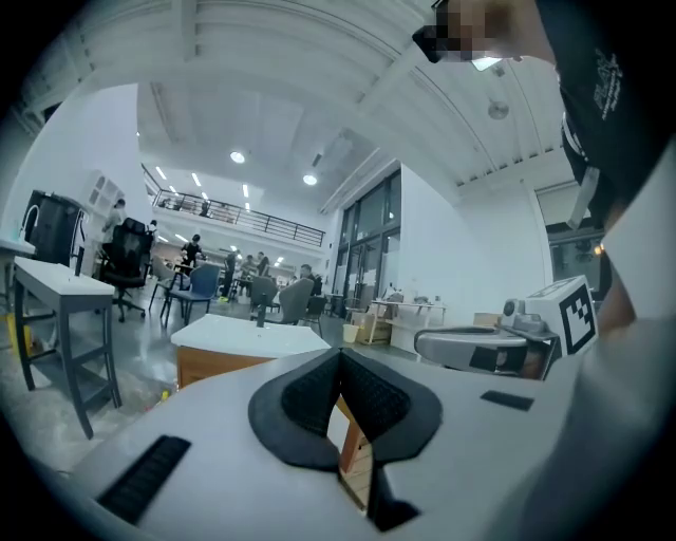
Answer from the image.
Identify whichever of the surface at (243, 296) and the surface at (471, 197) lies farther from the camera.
the surface at (243, 296)

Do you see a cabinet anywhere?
yes

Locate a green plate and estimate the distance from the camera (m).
can't see any green plate

